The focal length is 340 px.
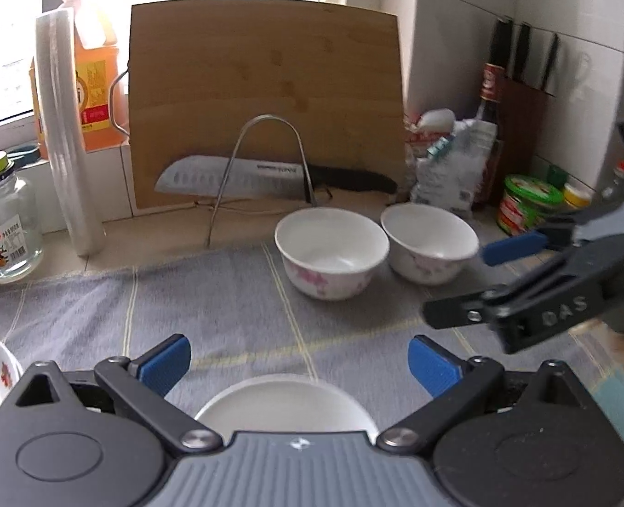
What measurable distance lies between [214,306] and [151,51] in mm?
294

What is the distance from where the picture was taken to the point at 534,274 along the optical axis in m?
0.140

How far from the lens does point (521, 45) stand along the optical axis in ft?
1.470

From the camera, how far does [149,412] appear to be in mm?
67

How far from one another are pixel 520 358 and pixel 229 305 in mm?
291

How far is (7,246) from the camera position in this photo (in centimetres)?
28.7

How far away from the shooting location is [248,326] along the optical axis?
0.301 meters

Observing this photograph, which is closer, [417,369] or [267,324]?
[417,369]

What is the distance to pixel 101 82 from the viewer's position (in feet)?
1.117

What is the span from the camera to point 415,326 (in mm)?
316

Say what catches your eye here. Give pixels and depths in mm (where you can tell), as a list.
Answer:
- bamboo cutting board (265, 99): 373 mm
- grey cloth (212, 306): 318 mm
- oil bottle (94, 72): 328 mm
- glass jar (0, 224)
- small white plate (285, 401)

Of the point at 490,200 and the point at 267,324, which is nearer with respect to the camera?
the point at 267,324

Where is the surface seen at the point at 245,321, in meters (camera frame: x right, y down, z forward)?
(-0.061, 0.062, 0.307)

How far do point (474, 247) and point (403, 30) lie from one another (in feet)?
1.246

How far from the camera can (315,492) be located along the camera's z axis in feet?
0.153

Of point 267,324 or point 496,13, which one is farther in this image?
point 496,13

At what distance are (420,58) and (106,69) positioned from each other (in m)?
0.469

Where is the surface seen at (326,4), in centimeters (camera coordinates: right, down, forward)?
(2.1, -32.4, 36.0)
